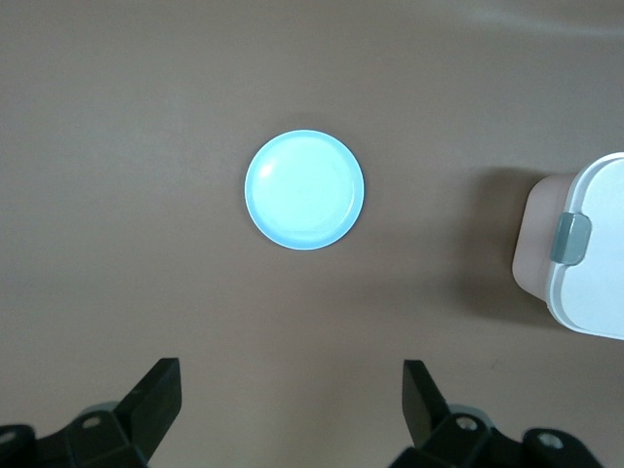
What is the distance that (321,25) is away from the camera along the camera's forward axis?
1.895ft

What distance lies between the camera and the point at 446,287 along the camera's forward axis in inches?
25.17

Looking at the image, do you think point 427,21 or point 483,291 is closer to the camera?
point 427,21

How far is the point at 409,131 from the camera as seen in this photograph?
0.603 m

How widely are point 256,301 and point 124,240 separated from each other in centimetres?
23.6

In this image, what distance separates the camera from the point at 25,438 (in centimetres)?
9.7

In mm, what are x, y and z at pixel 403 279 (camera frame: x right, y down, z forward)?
(148, 69, 634)

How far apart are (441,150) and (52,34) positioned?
2.041 ft

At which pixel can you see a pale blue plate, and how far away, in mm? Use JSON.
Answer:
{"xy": [305, 191], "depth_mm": 602}

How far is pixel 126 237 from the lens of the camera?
0.607 meters

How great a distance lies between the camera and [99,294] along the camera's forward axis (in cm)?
61.7

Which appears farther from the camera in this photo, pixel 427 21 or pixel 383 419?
pixel 383 419

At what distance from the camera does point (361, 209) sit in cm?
61.6

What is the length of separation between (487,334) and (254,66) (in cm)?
58.8

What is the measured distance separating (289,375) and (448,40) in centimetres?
60.5

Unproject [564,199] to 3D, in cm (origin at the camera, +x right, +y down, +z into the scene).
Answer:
(33.7, -5.3, 50.8)

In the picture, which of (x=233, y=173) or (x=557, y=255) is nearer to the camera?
(x=557, y=255)

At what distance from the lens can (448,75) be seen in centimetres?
59.4
